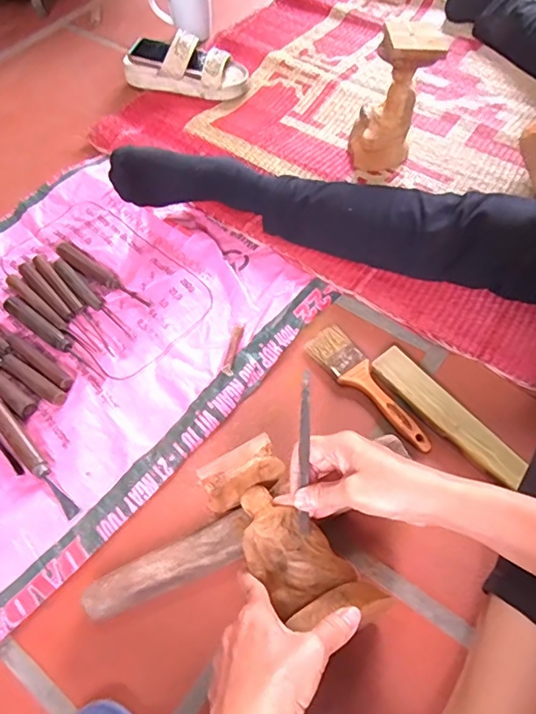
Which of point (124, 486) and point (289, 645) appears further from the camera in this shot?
point (124, 486)

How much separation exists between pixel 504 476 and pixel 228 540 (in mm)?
279

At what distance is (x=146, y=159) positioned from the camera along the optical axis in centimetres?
64.4

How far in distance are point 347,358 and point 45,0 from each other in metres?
1.065

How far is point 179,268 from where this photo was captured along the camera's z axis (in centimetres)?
68.8

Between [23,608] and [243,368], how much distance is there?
321mm

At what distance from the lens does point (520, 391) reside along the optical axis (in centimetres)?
58.1

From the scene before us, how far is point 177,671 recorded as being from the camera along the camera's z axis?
47.0 cm

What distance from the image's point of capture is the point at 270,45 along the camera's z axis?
3.217ft

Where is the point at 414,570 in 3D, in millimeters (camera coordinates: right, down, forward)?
(139, 202, 490)

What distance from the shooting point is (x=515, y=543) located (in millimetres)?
368

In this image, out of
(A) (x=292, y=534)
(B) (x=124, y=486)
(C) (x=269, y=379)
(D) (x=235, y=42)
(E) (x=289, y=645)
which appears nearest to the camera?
(E) (x=289, y=645)

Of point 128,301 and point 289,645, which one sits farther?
point 128,301

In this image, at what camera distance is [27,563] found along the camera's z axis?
505mm

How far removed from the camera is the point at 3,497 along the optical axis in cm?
54.4

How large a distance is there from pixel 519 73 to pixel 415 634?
0.896 metres

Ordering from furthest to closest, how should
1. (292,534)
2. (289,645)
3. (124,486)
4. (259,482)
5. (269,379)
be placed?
(269,379)
(124,486)
(259,482)
(292,534)
(289,645)

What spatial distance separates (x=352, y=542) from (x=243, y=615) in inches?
6.79

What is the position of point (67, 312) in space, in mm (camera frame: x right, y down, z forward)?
(-256, -56, 662)

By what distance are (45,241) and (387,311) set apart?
486 mm

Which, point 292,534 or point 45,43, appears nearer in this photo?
point 292,534

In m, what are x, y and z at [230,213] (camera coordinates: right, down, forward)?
(-0.053, -0.207, 0.744)

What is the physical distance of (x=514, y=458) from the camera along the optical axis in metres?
0.526
